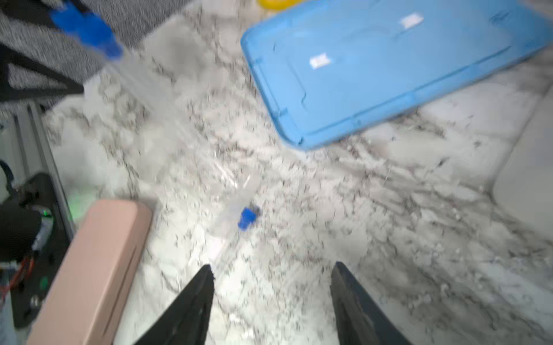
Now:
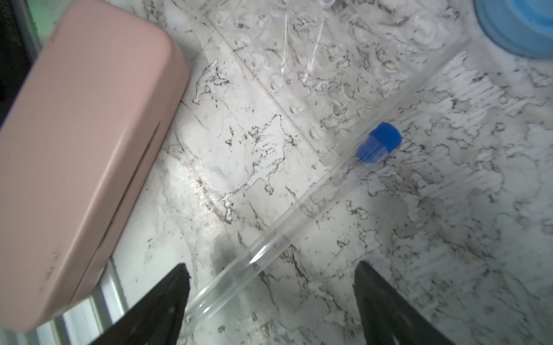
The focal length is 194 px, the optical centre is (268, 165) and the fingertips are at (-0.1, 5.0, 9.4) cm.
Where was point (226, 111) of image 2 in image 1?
[173, 226]
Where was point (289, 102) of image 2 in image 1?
[203, 210]
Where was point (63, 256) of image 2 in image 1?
[84, 340]
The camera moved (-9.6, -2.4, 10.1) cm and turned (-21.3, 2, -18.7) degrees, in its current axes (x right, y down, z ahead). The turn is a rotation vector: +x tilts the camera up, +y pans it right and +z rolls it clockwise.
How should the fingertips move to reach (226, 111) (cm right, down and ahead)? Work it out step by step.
Same point in image 1: (173, 226)
Lens distortion: small
With the camera's turn undone = (173, 226) rotated by (21.3, -2, 18.7) degrees = (163, 119)
Shift in x = 163 - 226 = -63 px
Pixels from centre = 163 - 268 = -105 px
Depth = (focal length · move right - pixels from centre · move ahead) / shift = (194 · (-9.6) - (-105) · 10.1) / (-63) = (-1862.4 - (-1060.5)) / (-63) = -801.9 / (-63) = 12.7 cm
Right of the camera ≈ -2.7 cm
Down from the camera ≈ -3.3 cm
From the fingertips = (right, down, depth) - fingertips = (-2.7, -3.3, 12.7) - (-0.1, 5.0, 9.4) = (-2.6, -8.3, 3.3) cm
Between the fingers? no
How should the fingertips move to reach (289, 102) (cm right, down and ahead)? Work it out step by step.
Same point in image 1: (203, 210)
Lens distortion: small
With the camera's turn undone = (203, 210) rotated by (21.3, -2, 18.7) degrees = (196, 113)
Shift in x = 196 - 289 = -93 px
Pixels from centre = 196 - 268 = -72 px
Depth = (focal length · move right - pixels from centre · move ahead) / shift = (194 · (-9.6) - (-72) · 10.1) / (-93) = (-1862.4 - (-727.2)) / (-93) = -1135.2 / (-93) = 12.2 cm
Right of the camera ≈ 1.3 cm
Down from the camera ≈ -3.7 cm
From the fingertips = (right, down, depth) - fingertips = (1.3, -3.7, 12.2) - (-0.1, 5.0, 9.4) = (1.4, -8.7, 2.8) cm
Between the fingers? no
